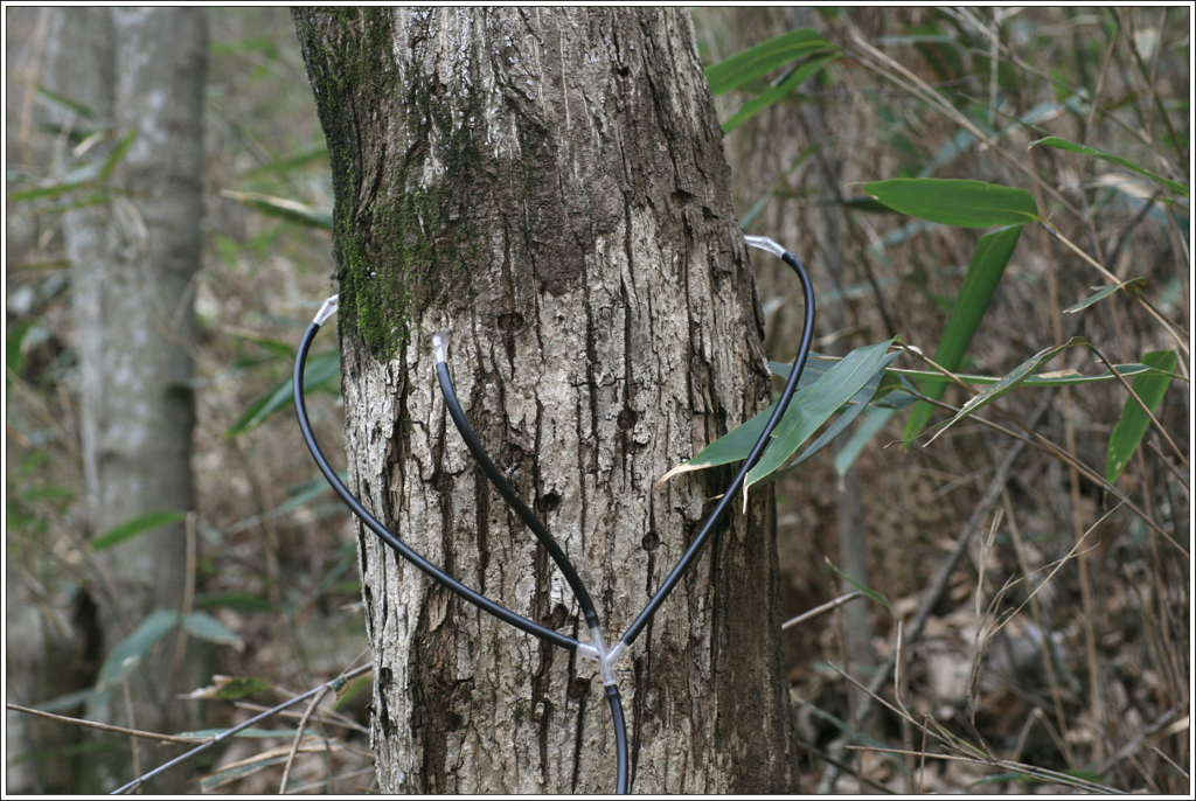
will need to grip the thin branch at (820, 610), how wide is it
0.5 cm

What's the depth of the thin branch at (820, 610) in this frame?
63.3 cm

